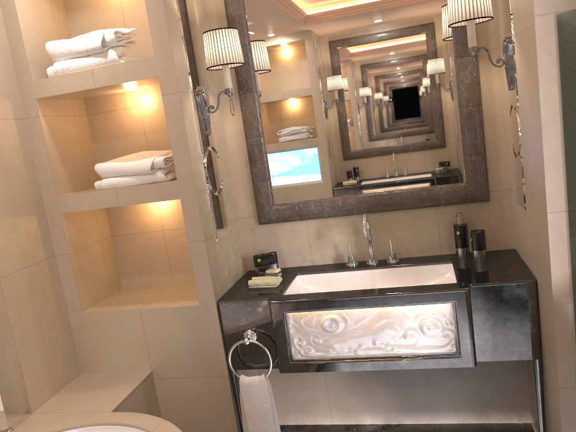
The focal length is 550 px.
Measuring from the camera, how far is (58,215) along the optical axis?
2551 millimetres

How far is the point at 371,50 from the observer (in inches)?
101

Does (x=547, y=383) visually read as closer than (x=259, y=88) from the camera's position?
Yes

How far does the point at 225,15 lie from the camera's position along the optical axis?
2705mm

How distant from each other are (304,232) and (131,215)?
3.00 ft

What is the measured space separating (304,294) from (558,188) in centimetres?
108

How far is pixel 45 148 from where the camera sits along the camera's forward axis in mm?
2500

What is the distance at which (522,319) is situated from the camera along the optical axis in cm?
218

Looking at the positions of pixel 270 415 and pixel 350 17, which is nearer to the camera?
pixel 270 415

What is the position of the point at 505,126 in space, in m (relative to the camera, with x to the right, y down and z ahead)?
(0.99, -0.41, 2.52)

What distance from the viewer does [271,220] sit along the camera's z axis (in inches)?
111

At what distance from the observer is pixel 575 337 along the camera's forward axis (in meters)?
1.90

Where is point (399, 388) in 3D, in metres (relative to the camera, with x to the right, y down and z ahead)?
(0.56, 0.87, 2.79)

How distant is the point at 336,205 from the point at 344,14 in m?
0.89

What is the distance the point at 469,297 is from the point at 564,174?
60 cm

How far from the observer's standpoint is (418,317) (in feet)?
7.37

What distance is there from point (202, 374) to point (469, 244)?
1.40 meters

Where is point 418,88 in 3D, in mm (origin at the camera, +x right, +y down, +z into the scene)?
(599, -586, 2555)

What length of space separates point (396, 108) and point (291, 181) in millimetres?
619

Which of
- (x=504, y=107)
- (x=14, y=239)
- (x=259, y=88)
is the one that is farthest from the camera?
(x=259, y=88)

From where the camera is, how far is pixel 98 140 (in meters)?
2.85

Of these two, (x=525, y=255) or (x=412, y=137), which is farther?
(x=412, y=137)

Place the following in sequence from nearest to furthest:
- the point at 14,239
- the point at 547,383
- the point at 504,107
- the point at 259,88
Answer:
the point at 547,383, the point at 14,239, the point at 504,107, the point at 259,88
